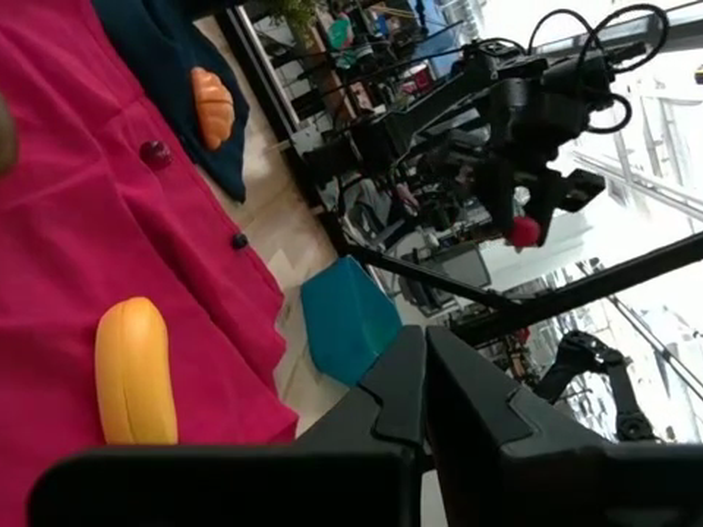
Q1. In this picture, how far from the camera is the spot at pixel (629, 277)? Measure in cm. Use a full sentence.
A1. The distance between the camera and the spot at pixel (629, 277) comes out to 72 cm.

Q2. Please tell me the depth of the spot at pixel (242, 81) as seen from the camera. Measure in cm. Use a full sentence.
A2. The photo places the spot at pixel (242, 81) at a depth of 69 cm.

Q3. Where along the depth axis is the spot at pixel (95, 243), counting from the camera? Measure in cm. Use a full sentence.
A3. The spot at pixel (95, 243) sits 28 cm from the camera.

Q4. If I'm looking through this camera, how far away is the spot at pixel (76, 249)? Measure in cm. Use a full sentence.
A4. The photo places the spot at pixel (76, 249) at a depth of 27 cm.

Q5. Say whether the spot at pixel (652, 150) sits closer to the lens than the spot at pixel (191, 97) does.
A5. no

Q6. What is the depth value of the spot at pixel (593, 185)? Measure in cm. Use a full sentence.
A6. Judging by eye, the spot at pixel (593, 185) is 47 cm from the camera.

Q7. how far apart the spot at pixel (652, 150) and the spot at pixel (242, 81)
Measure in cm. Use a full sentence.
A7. Measured in 3D, the distance from the spot at pixel (652, 150) to the spot at pixel (242, 81) is 407 cm.

